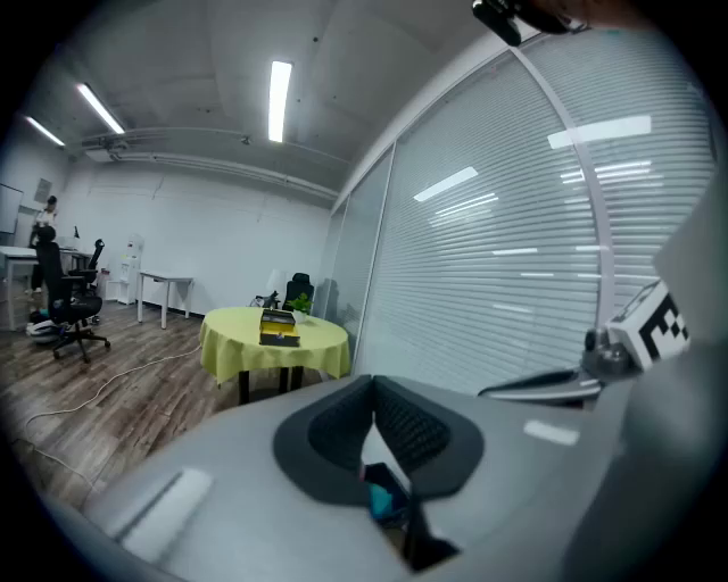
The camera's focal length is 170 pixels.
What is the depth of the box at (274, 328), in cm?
100.1
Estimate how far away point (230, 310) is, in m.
1.10
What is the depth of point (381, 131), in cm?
155.2
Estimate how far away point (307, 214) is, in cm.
324.3
